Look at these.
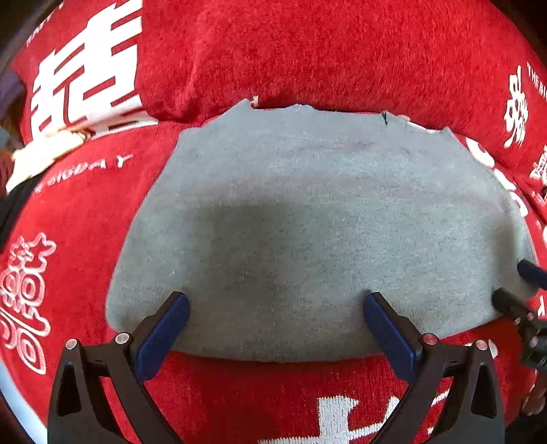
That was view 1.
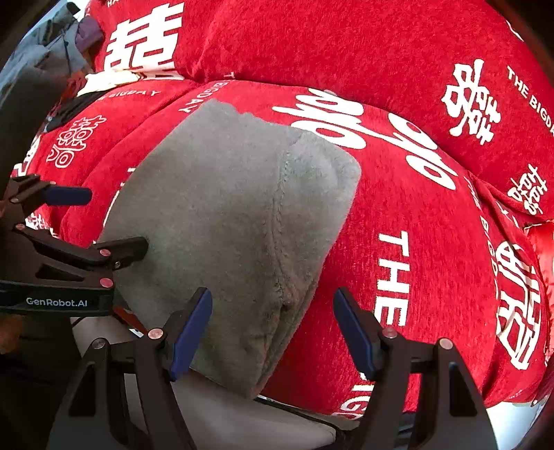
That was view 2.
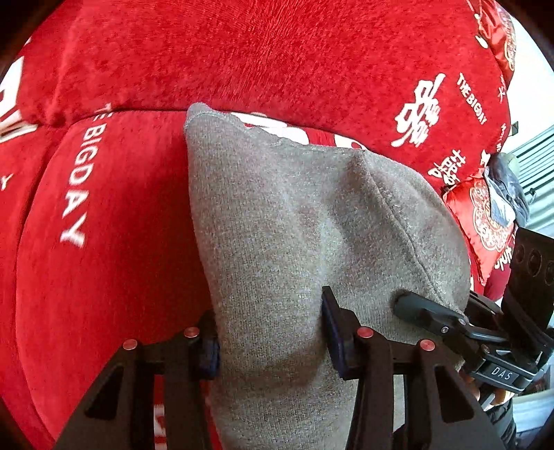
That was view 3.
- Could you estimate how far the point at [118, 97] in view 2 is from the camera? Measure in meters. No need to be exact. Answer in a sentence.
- I'd say 0.39 metres.
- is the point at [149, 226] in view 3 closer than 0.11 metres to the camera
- No
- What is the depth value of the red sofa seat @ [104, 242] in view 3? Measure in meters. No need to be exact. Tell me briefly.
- Roughly 0.15 metres.
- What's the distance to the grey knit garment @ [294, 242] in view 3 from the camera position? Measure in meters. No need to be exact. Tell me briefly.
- 0.10 metres or so.
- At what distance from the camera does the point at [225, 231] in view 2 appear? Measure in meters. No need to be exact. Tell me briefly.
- Approximately 0.16 metres.
